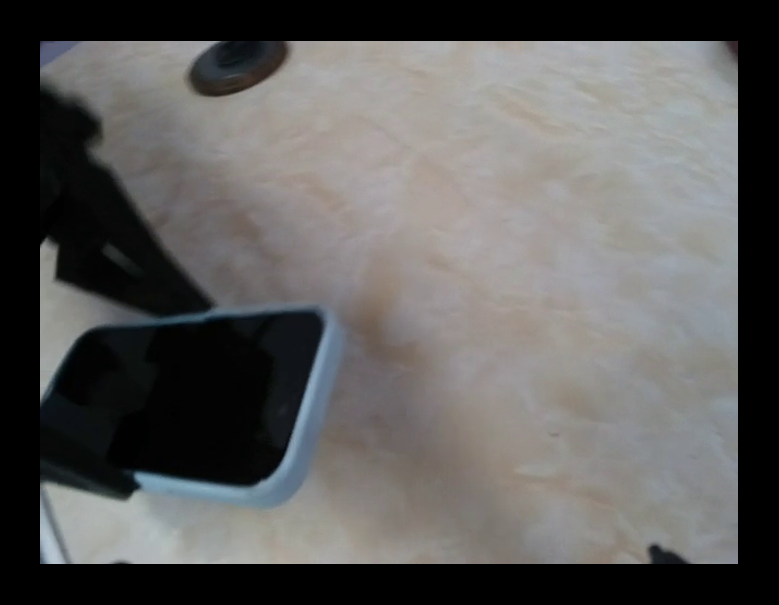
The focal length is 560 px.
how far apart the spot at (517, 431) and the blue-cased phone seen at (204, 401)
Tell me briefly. Somewhere around 137 mm.
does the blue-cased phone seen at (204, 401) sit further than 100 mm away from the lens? Yes
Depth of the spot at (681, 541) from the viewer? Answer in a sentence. The depth is 202 mm.
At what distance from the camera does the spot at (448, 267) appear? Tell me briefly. Approximately 299 mm.
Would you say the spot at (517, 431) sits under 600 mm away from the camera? Yes
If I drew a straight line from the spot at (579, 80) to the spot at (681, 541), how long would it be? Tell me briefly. Estimated: 304 mm.
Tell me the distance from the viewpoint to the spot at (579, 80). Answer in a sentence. Its depth is about 366 mm.
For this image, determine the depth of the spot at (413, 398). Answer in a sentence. The spot at (413, 398) sits about 261 mm away.
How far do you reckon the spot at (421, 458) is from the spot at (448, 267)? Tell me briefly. approx 106 mm
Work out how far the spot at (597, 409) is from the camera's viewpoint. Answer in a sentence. I'd estimate 241 mm.
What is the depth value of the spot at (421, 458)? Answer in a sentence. The camera is 245 mm from the spot at (421, 458).
